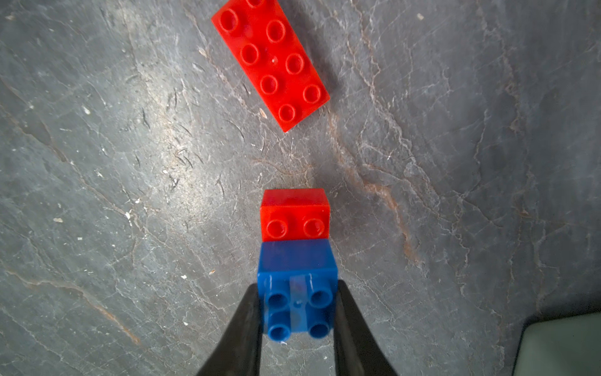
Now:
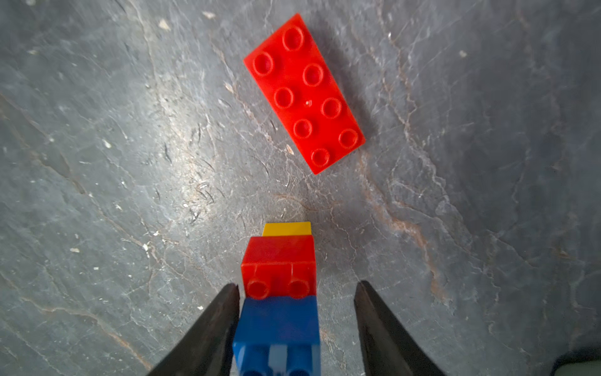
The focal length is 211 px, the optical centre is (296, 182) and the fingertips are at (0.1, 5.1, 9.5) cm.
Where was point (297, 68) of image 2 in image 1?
[261, 24]
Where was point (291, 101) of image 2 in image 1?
[257, 58]
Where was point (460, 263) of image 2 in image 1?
[430, 225]
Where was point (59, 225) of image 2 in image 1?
[42, 194]
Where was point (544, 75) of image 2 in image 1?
[496, 37]
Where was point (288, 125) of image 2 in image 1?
[255, 81]
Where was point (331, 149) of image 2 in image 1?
[297, 105]
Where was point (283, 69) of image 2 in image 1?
[247, 26]
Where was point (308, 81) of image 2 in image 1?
[271, 37]
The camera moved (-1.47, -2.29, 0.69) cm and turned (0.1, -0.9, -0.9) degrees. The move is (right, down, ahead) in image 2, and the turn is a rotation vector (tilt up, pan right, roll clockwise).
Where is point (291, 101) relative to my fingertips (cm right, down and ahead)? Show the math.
In image 1: (257, 58)
Lens distortion: small, but non-square pixels can throw off triangulation
Estimated depth ≈ 9.8 cm
Right of the camera ≈ -0.2 cm
Down from the camera ≈ -3.5 cm
Offset = (right, down, depth) − fingertips = (-0.2, -3.5, 9.8) − (0.1, 5.1, 9.5) = (-0.3, -8.6, 0.3) cm
Between the fingers? no
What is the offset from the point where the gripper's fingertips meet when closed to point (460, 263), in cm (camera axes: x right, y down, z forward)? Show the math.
In image 1: (430, 225)
Lens distortion: small
With the camera's turn undone = (430, 225) rotated by (-0.1, 0.9, 0.9) degrees = (434, 228)
Shift in y = 228 − 263 = -35 px
Pixels from centre = 228 − 182 = 46 px
Depth = (focal length × move down − pixels from centre × move ahead) ÷ shift = (211 × (-2.29) − 46 × 0.69) ÷ (-35) = (-483.19 − 31.74) ÷ (-35) = -514.93 ÷ (-35) = 14.7 cm
Right of the camera ≈ 11.5 cm
Down from the camera ≈ 5.3 cm
Offset = (right, down, depth) − fingertips = (11.5, 5.3, 14.7) − (0.1, 5.1, 9.5) = (11.4, 0.2, 5.2) cm
Between the fingers? no
